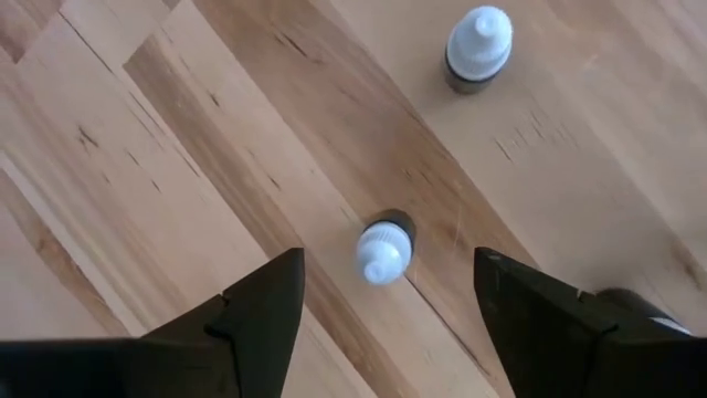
(1) Find the depth of the small food coloring bottle @ (384,249). Give it in inches. Answer in JSON.
Solution: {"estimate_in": 4.3}
(2) Depth difference? point (180,285) vs. point (636,200). Give it in inches. Answer in JSON.
Solution: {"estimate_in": 1.7}
(3) In three-dimensional space, how far apart are point (307,189) and the small food coloring bottle @ (384,249), in inches? Answer in JSON.
Solution: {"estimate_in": 2.2}
